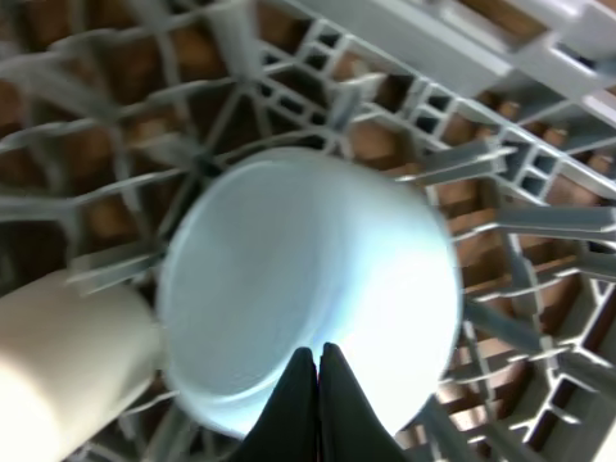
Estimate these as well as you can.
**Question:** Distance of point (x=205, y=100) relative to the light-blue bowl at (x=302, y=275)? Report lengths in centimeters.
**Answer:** 13.8 centimeters

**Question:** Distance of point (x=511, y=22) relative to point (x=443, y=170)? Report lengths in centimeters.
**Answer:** 6.8 centimeters

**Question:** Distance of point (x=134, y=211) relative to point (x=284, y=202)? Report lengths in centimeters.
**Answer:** 11.2 centimeters

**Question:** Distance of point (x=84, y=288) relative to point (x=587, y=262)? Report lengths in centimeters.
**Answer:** 23.8 centimeters

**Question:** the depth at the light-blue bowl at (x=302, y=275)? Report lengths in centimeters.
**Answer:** 12.7 centimeters

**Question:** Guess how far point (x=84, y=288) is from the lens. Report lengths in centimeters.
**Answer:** 14.6 centimeters

